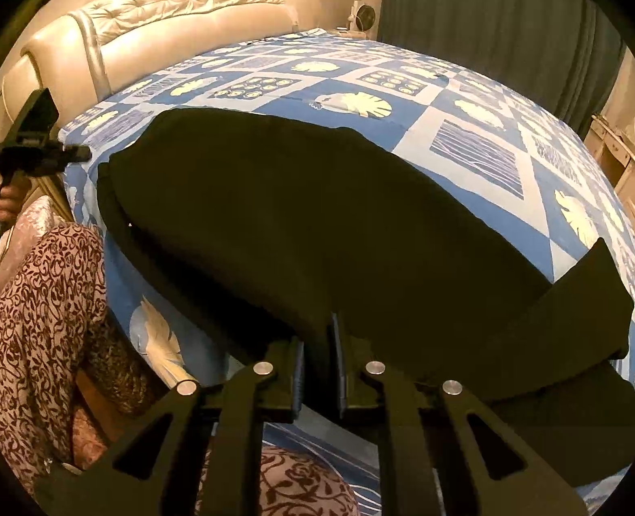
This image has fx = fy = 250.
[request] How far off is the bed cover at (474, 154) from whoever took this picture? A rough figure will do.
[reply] Estimated at 29 cm.
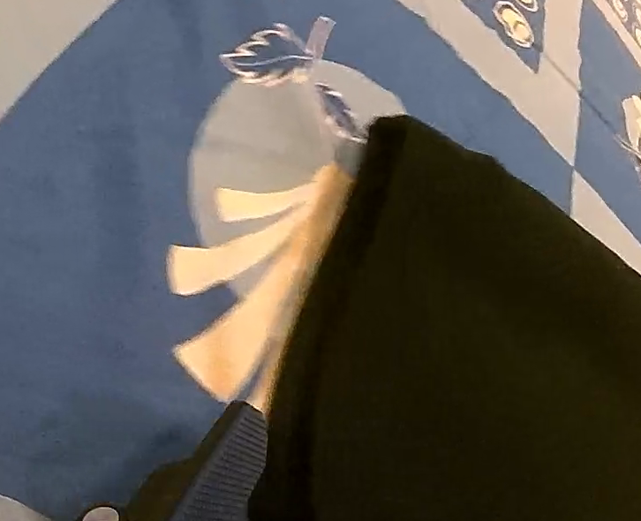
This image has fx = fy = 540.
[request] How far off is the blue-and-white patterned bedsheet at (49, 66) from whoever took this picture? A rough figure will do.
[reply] Estimated at 14 cm.
